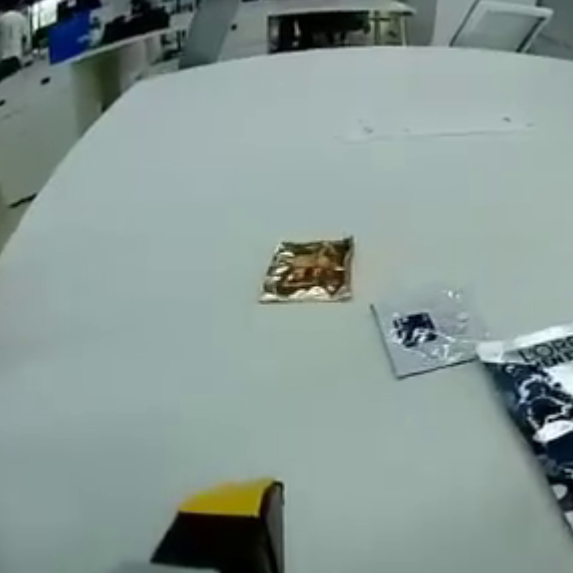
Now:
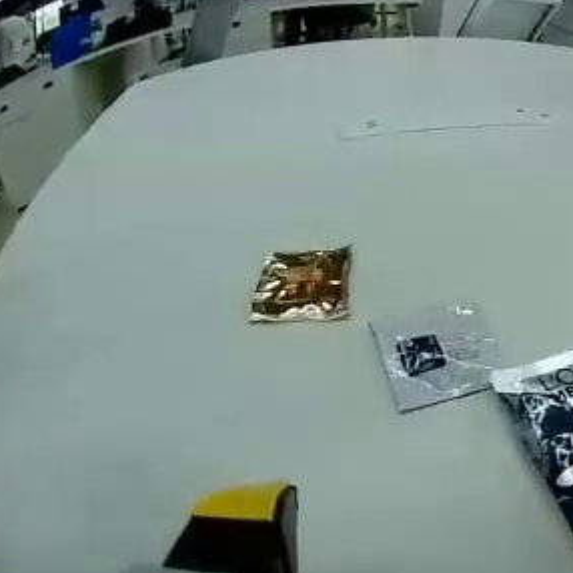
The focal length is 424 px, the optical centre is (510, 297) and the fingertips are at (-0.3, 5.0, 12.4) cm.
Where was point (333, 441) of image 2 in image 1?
[336, 403]
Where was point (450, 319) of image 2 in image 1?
[442, 300]
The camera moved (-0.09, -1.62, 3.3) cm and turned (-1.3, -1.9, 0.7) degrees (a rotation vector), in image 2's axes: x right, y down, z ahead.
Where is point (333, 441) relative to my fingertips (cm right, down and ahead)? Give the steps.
Match in image 1: (336, 403)
Lens distortion: too large to triangulate
Estimated depth ≈ 18.0 cm
Right of the camera ≈ -8.4 cm
Down from the camera ≈ 6.9 cm
From the fingertips = (right, down, depth) - fingertips = (-8.4, 6.9, 18.0) - (-0.3, 5.0, 12.4) = (-8.1, 1.9, 5.6) cm
Would the fingertips close on that exact spot? no
